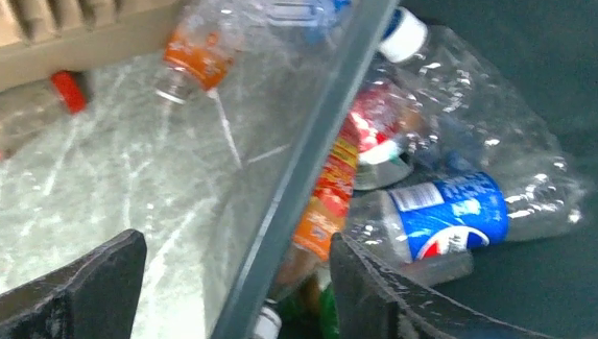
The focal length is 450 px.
Work out which of the spot at pixel 53,283 and the spot at pixel 2,29 is closer to the camera. Answer: The spot at pixel 53,283.
In this picture, how far from the camera is the spot at pixel 473,284? Answer: 417 mm.
The spot at pixel 282,215 vs the spot at pixel 141,86: is the first one nearer the camera? (yes/no) Answer: Yes.
